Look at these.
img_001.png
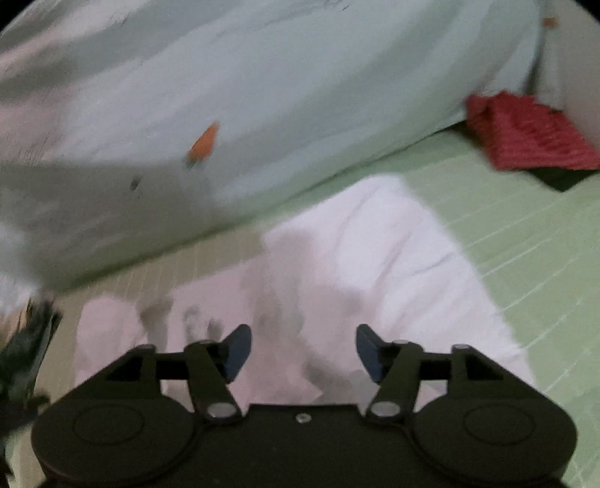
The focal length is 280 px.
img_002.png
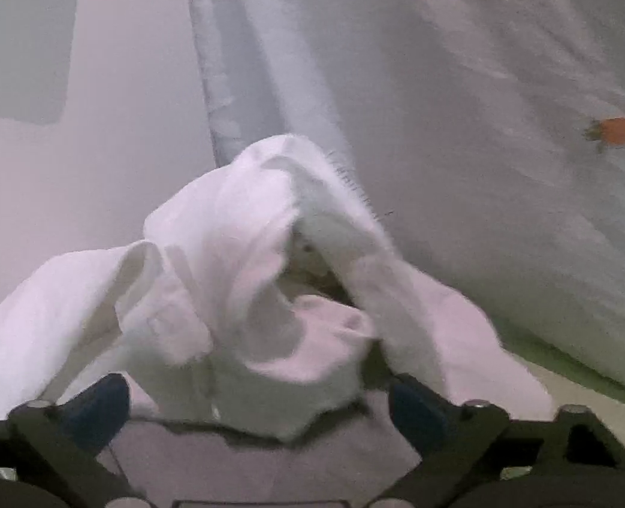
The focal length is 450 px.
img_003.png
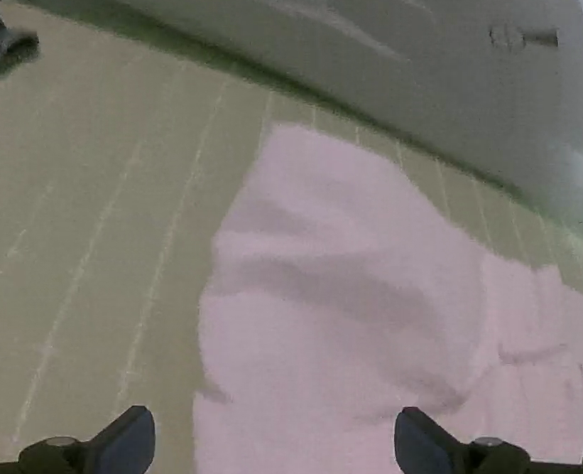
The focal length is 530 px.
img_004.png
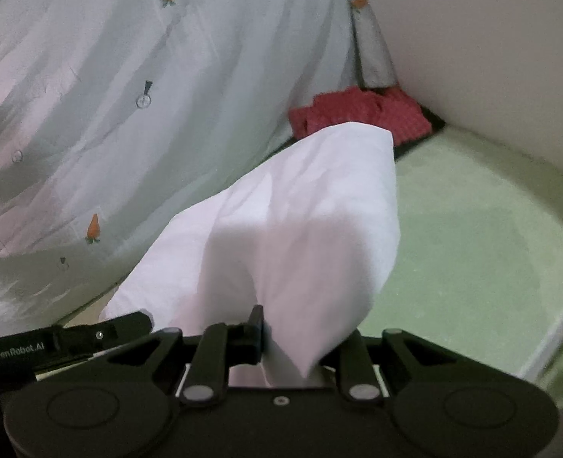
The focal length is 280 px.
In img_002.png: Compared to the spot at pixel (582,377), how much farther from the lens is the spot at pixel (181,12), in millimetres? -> 104 millimeters
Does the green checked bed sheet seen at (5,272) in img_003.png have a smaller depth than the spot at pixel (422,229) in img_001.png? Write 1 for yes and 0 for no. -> 1
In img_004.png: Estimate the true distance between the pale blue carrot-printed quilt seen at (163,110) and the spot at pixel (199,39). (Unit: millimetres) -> 135 millimeters
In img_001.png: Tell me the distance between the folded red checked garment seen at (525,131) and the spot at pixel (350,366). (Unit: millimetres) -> 457 millimeters
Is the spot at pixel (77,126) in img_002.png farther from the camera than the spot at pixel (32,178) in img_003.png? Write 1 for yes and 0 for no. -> 1
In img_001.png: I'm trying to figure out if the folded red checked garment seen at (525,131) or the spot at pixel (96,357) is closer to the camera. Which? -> the spot at pixel (96,357)
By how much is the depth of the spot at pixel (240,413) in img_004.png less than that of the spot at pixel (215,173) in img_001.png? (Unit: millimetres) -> 283 millimeters
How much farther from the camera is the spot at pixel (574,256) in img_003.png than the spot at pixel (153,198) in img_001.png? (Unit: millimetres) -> 61 millimeters
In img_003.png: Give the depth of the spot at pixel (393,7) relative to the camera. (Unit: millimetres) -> 326 millimeters
